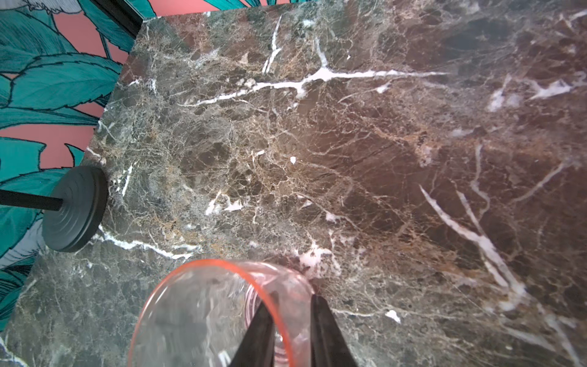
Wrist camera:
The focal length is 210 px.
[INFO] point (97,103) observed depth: 14.8 inches.
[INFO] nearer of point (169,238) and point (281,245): Point (281,245).
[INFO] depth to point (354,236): 6.3 inches.
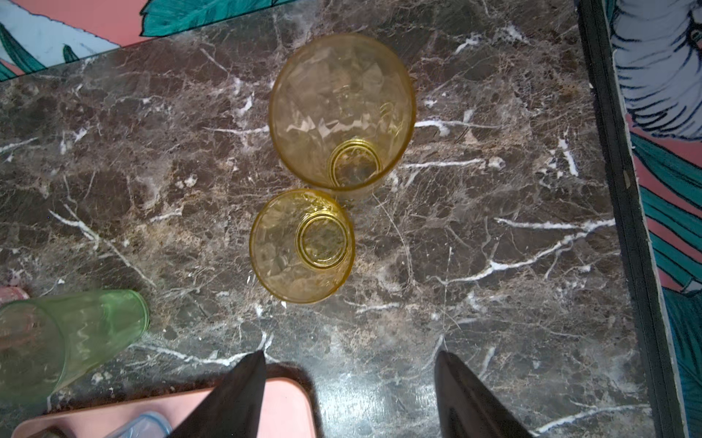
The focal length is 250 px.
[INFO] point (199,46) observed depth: 11.6 inches.
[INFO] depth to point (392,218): 10.7 inches.
